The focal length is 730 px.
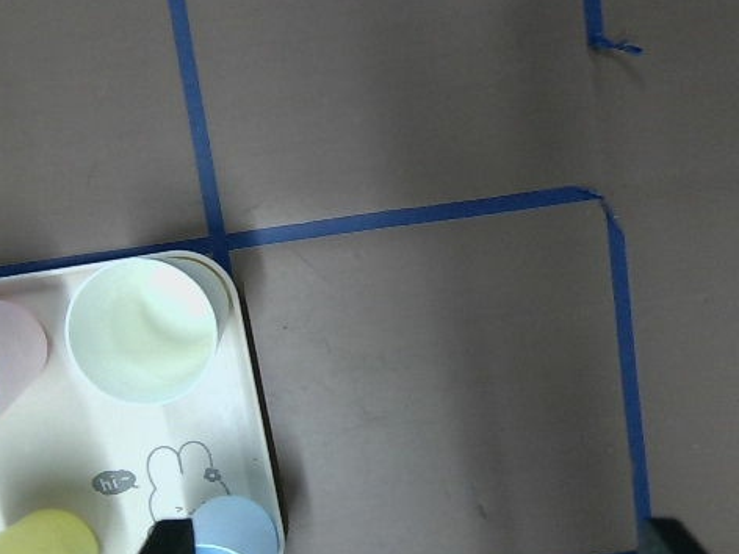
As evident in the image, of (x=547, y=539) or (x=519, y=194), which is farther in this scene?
(x=547, y=539)

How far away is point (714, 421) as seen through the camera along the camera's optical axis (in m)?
0.458

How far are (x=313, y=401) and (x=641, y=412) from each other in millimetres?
206

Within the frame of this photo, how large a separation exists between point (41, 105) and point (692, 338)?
0.421 metres

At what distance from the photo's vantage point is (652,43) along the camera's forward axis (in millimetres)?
424

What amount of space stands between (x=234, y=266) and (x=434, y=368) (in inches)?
5.49

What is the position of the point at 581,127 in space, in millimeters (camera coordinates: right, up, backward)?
(126, 89, -432)

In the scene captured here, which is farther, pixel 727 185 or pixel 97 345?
pixel 727 185

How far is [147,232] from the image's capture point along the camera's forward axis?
44.4cm

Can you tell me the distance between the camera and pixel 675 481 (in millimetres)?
464

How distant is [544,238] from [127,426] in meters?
0.286

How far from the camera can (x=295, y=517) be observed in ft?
1.546

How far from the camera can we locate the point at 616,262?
0.444 meters

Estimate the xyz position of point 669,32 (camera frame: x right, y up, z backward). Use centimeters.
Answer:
(17.5, 14.3, -42.3)

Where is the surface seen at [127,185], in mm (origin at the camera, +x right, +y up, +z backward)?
(-146, 55, -439)

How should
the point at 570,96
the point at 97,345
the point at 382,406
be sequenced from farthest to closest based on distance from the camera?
the point at 382,406 → the point at 570,96 → the point at 97,345

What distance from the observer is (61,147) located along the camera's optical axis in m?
0.436

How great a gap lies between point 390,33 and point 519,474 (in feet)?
0.933

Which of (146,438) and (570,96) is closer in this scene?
(570,96)

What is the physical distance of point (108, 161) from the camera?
437mm

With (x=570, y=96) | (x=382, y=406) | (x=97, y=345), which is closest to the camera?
(x=97, y=345)

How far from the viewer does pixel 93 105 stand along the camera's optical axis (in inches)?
17.00

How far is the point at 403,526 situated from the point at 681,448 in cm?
18.4
